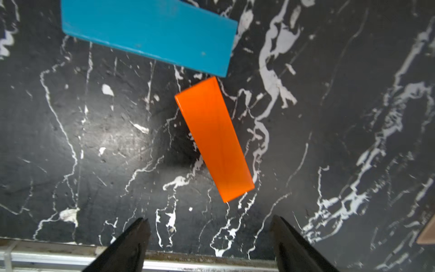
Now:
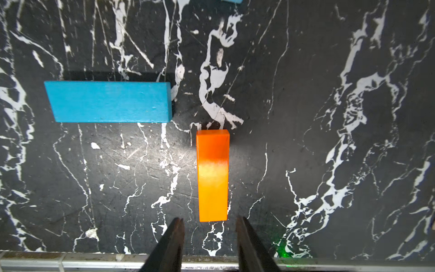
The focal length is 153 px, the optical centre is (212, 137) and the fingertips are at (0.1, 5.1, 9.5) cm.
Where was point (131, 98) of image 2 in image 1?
[187, 28]
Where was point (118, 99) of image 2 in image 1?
[169, 25]
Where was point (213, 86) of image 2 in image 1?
[277, 50]
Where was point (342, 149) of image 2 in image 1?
[374, 153]
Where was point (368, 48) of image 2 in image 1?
[424, 54]
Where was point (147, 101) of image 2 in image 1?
[206, 39]
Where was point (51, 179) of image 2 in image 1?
[24, 127]
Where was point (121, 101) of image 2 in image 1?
[172, 29]
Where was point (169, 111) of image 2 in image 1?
[228, 62]
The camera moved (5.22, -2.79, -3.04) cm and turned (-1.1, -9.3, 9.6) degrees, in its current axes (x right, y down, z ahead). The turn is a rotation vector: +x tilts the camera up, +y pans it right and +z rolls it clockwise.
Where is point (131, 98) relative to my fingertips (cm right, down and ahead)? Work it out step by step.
Match in image 1: (187, 28)
Lens distortion: small
Corrected for the turn = (187, 28) rotated by (1.1, 9.3, -9.6) degrees = (194, 30)
Disparity in y = 30 - 98 = -68 px
Pixels from centre = 30 - 137 = -107 px
Depth = (focal length * move down - pixels from centre * move ahead) / disparity = (153 * (-2.79) - (-107) * (-3.04)) / (-68) = (-426.87 - 325.28) / (-68) = -752.15 / (-68) = 11.1 cm
Right of the camera ~ -5.8 cm
Down from the camera ~ -2.7 cm
Offset = (right, down, depth) - fingertips = (-5.8, -2.7, 11.1) - (0.1, 5.1, 9.5) = (-5.9, -7.8, 1.6) cm
Would the fingertips close on that exact spot? no
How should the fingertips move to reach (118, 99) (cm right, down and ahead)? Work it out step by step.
Match in image 1: (169, 25)
Lens distortion: small
Corrected for the turn = (169, 25) rotated by (1.1, 9.3, -9.6) degrees = (177, 32)
Disparity in y = 32 - 99 = -67 px
Pixels from centre = 32 - 137 = -105 px
Depth = (focal length * move down - pixels from centre * move ahead) / disparity = (153 * (-2.79) - (-105) * (-3.04)) / (-67) = (-426.87 - 319.2) / (-67) = -746.07 / (-67) = 11.1 cm
Right of the camera ~ -6.8 cm
Down from the camera ~ -2.6 cm
Offset = (right, down, depth) - fingertips = (-6.8, -2.6, 11.1) - (0.1, 5.1, 9.5) = (-6.9, -7.7, 1.6) cm
Would the fingertips close on that exact spot? no
